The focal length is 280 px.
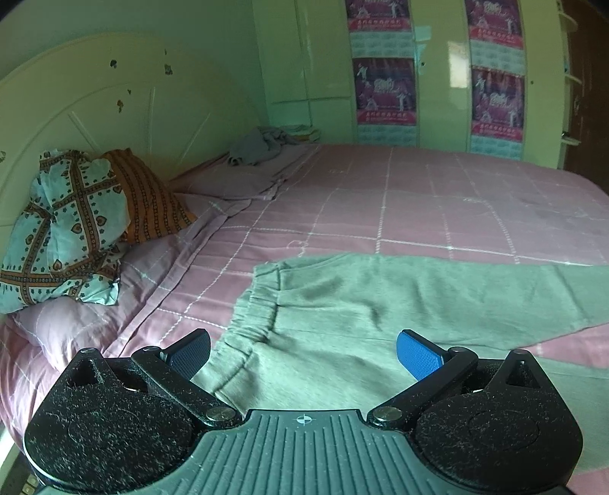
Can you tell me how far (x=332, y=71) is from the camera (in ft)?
4.84

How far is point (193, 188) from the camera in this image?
897 millimetres

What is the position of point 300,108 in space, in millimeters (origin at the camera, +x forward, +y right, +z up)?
(1686, -10, 1012)

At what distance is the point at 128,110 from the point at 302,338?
92.1 cm

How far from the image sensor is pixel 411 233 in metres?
0.57

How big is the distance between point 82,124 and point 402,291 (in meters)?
0.94

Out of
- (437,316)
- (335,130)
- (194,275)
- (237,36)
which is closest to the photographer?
(437,316)

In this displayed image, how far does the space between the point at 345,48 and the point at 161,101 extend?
1.17m

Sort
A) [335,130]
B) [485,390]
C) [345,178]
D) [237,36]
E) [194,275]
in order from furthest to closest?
[335,130] > [237,36] > [345,178] > [194,275] > [485,390]

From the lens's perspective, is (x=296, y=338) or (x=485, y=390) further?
(x=296, y=338)

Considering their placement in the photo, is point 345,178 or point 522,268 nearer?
point 522,268

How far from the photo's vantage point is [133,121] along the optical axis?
0.76m

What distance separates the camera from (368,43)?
1.29 metres

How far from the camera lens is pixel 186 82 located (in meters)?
0.96

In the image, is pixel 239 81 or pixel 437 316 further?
pixel 239 81

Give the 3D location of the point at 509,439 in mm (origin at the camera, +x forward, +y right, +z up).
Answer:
(41, 47, -40)

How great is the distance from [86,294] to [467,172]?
47.75 inches

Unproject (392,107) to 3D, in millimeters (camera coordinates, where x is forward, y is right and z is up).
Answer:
(1492, 555, 941)

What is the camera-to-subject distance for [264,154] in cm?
113.7

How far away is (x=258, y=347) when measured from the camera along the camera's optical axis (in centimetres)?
35.4

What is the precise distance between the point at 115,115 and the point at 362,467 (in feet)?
3.37

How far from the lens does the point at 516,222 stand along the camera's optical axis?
55.7cm

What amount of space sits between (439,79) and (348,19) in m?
0.66
